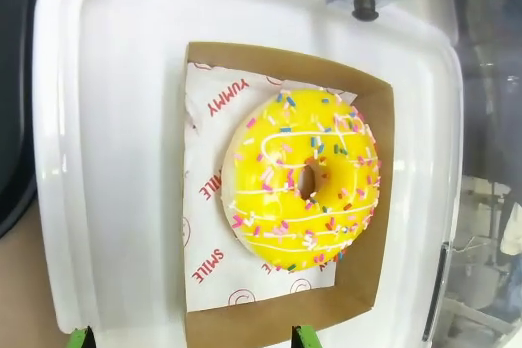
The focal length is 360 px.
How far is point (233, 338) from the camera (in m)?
0.183
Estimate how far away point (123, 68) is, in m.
0.149
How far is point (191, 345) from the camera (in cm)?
17.3
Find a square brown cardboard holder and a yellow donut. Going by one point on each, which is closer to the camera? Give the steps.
Square brown cardboard holder: pixel (223, 331), depth ≈ 18.5 cm
Yellow donut: pixel (306, 129), depth ≈ 16.1 cm
Comparison: 16.1 < 18.5
Closer: yellow donut
